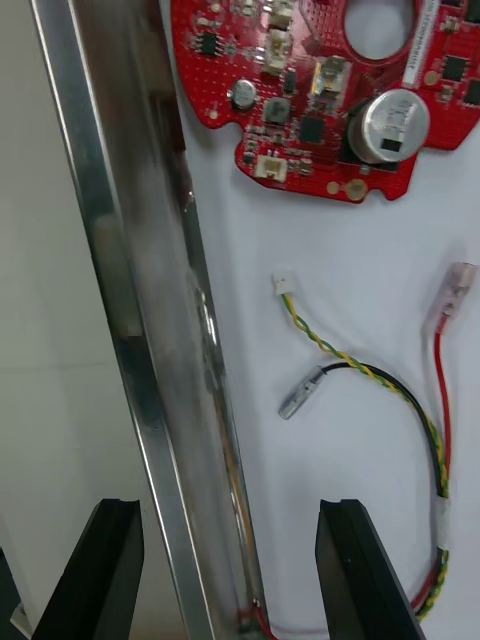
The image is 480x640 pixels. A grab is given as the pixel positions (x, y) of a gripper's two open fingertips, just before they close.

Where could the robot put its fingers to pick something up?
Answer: [[363, 52], [389, 203]]

